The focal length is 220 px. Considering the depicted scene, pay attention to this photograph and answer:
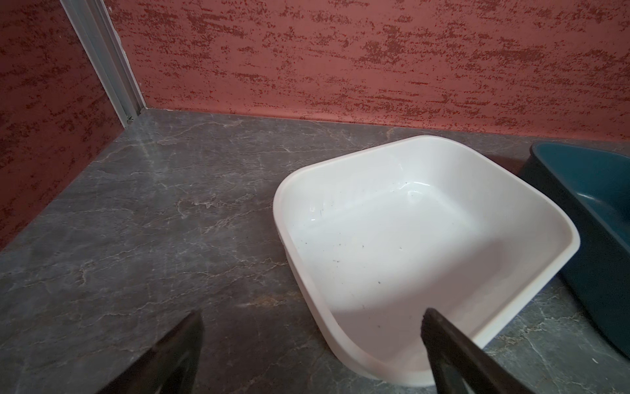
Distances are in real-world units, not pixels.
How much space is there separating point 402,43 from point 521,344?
0.389 metres

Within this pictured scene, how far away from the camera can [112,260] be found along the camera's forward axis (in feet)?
0.646

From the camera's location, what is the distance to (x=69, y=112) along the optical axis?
0.303 meters

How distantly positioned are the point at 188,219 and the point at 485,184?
327mm

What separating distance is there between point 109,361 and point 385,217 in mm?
258

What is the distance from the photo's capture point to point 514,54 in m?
0.377

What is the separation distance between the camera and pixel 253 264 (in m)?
0.206

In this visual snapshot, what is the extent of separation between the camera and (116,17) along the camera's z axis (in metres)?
0.324

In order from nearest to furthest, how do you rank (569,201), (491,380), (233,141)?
(491,380) → (569,201) → (233,141)

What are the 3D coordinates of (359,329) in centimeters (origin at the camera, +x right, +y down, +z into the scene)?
(3.7, 9.8, 17.4)

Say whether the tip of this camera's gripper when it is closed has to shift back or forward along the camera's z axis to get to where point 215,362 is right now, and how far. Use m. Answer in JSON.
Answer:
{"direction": "forward", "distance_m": 0.061}

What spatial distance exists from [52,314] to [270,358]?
0.547 ft

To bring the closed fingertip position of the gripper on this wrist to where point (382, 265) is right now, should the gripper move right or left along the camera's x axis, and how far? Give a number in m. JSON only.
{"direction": "right", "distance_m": 0.068}

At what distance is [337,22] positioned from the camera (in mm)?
337

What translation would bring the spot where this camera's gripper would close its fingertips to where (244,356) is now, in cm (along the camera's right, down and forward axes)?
(-4.8, 5.7, 6.5)

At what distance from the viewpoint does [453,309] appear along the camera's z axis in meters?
0.192

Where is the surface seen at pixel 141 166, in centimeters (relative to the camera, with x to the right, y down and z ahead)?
(-21.8, -3.4, 28.1)

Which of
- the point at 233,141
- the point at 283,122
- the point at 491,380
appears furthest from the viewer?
the point at 283,122

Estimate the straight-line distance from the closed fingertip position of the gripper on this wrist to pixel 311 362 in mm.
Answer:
90

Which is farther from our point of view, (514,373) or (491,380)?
(514,373)

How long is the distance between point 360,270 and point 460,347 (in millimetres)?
138

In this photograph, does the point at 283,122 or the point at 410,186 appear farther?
the point at 283,122

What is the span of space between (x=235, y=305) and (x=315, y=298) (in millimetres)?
90

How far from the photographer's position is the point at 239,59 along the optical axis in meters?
0.366

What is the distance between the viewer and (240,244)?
0.717ft

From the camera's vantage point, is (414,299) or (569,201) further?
(569,201)

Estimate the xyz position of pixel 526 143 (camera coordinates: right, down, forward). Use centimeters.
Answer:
(41.1, -9.3, 42.4)
